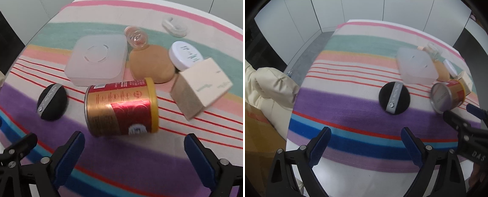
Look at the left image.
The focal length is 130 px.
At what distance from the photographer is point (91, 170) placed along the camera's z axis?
5.43 inches

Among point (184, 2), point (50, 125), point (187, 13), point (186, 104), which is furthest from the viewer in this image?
point (184, 2)

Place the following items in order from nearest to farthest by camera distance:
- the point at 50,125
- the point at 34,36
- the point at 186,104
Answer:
1. the point at 186,104
2. the point at 50,125
3. the point at 34,36

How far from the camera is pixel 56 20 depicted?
27.9 cm

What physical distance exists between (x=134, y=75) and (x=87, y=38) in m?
0.097

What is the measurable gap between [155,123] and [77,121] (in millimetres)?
103

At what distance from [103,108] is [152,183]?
4.00 inches

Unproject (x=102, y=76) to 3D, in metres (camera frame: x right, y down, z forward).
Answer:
(-0.024, -0.027, 0.154)

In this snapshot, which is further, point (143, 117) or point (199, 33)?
point (199, 33)

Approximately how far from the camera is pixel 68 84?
0.620 ft

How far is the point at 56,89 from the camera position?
6.65 inches

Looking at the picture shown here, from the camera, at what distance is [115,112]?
0.352ft

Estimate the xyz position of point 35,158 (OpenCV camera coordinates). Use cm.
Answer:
(-13.0, 8.9, 14.9)

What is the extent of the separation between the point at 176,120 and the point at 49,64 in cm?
22.9

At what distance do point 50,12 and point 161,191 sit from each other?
1497mm

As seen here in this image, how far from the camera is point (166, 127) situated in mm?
147

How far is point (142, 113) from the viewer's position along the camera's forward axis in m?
0.105

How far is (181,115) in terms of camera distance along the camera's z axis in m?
0.150

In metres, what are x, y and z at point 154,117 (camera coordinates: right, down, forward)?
(0.027, 0.016, 0.104)

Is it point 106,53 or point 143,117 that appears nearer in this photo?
point 143,117

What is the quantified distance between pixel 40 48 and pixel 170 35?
272 mm

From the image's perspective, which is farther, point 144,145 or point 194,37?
point 194,37

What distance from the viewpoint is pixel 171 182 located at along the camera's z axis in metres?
0.120
